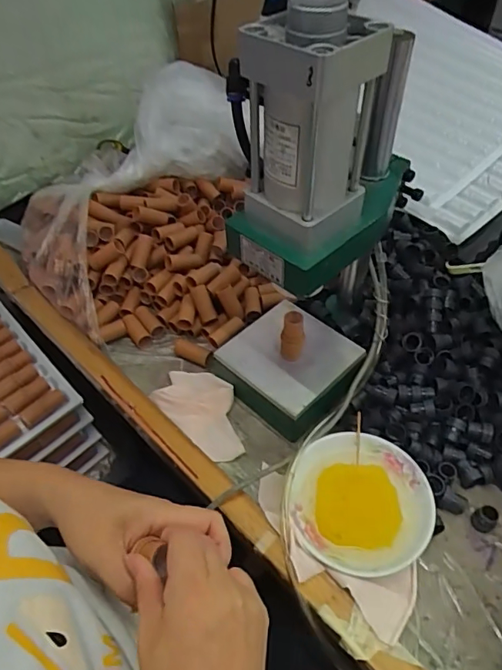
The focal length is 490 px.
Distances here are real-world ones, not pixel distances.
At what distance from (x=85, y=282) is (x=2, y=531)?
0.405 m

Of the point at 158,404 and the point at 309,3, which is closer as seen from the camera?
the point at 309,3

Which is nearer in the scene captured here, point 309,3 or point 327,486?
point 309,3

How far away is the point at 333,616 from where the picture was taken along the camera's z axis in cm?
39.7

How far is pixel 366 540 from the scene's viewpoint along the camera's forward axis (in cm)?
44.4

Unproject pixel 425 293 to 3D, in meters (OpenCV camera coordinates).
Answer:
(0.207, -0.050, 0.578)

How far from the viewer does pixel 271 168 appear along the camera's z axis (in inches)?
14.29

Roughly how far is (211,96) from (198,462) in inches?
20.55

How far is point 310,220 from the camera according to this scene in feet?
1.204

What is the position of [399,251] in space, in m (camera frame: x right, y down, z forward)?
(0.187, -0.106, 0.614)

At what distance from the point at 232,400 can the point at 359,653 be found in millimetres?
266

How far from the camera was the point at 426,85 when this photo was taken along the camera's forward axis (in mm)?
754

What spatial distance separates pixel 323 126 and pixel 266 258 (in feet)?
0.391

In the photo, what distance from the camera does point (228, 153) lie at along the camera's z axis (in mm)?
738

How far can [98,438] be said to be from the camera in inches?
28.53

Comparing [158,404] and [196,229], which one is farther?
[196,229]

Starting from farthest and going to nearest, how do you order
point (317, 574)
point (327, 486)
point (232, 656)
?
point (327, 486)
point (317, 574)
point (232, 656)

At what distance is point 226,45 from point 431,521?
86.1cm

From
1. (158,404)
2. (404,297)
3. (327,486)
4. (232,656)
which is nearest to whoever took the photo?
(232,656)

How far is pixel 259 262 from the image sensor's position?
1.339 feet

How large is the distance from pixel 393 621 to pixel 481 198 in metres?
0.534

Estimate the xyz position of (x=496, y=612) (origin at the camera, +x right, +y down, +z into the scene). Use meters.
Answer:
(0.209, 0.237, 0.415)

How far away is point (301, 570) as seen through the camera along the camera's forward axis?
1.356ft
